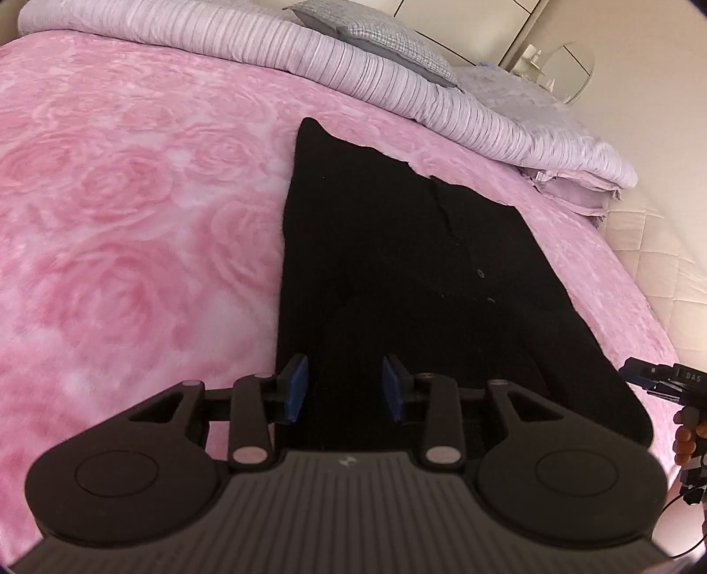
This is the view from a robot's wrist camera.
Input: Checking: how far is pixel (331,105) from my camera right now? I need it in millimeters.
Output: 541
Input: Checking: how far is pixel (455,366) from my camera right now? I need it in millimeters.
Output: 214
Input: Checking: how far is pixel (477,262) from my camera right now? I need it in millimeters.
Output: 342
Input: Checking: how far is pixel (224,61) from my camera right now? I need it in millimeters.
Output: 518
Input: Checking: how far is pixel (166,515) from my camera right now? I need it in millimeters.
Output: 39
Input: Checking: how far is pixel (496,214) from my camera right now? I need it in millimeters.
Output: 492
